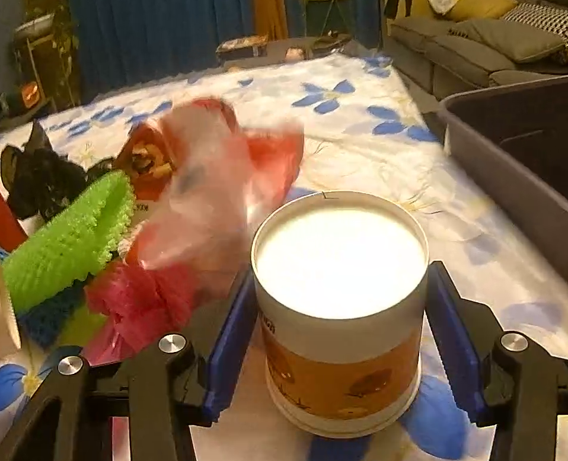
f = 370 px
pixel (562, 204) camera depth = 0.154 m
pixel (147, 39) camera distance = 2.779 m
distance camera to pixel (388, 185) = 0.284 m
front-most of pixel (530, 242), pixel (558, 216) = pixel (558, 216)
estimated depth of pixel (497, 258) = 0.206 m
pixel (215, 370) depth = 0.078 m
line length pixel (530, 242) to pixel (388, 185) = 0.122 m
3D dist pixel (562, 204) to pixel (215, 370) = 0.185 m
